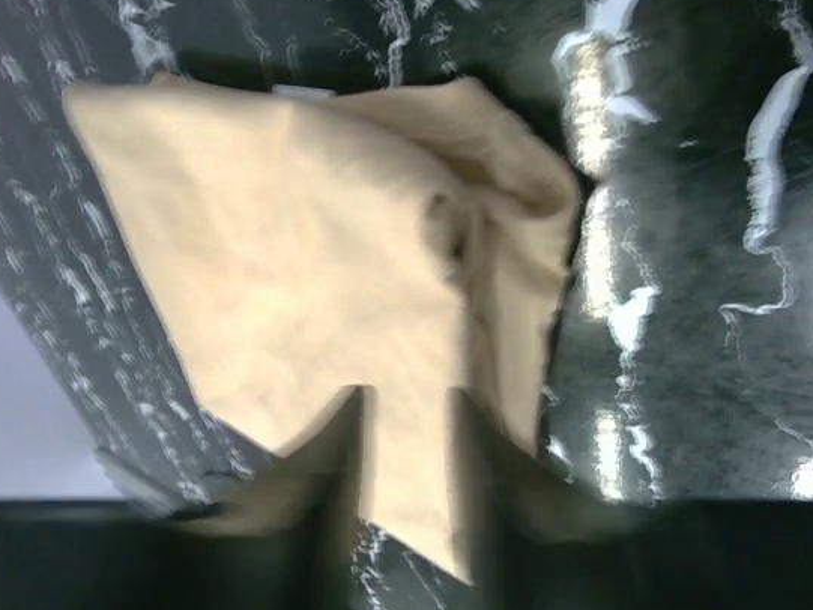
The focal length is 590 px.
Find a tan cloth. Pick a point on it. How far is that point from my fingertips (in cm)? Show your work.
Where the fingertips would meet: pixel (409, 397), depth ~ 14.9 cm
Tan cloth: pixel (374, 239), depth ~ 19.9 cm
Ahead = object depth - fingertip depth = 19.9 - 14.9 = 5.0 cm
Right of the fingertips ~ -1.2 cm
Down from the fingertips ~ -4.7 cm
Straight-line distance = sqrt(ahead**2 + right**2 + down**2) = sqrt(5.0**2 + (-1.2)**2 + (-4.7)**2) = 7.0 cm
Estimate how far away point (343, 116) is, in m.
0.20
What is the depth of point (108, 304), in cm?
48.3
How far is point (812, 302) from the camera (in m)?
0.16
